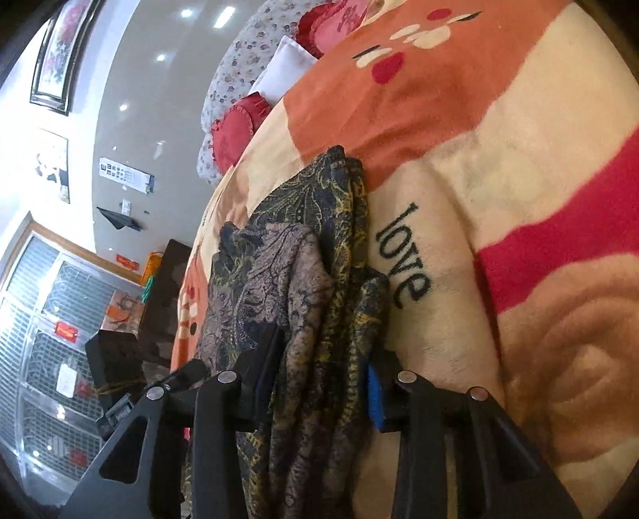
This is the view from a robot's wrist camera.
If I'm looking through this camera, how far away is the surface at column 323, row 82?
A) 0.137 m
B) 0.209 m
Answer: B)
How far does the surface at column 207, row 95 lie from the point of view of this shot?
A) 0.797 m
B) 1.698 m
Answer: A)
How far back from the lens is the surface at column 192, row 224?
A) 3.777 m
B) 1.729 m
Answer: B)
Depth-wise, the surface at column 288, row 80 or the surface at column 127, row 317: which comes first?
A) the surface at column 127, row 317
B) the surface at column 288, row 80
Answer: B)
Give the depth of the surface at column 408, row 402 relative to the camera.
A) 0.064 m
B) 0.133 m
C) 0.044 m
D) 0.092 m
Answer: A)
Please tell me the depth of the surface at column 133, row 155 as seen from the camera.
A) 1.733 m
B) 2.536 m
C) 0.810 m
D) 1.185 m
Answer: D)
Can you estimate how far the surface at column 192, row 224 is from the surface at column 288, row 80?
A) 5.502 m
B) 1.471 m
C) 2.845 m
D) 10.643 m
Answer: B)
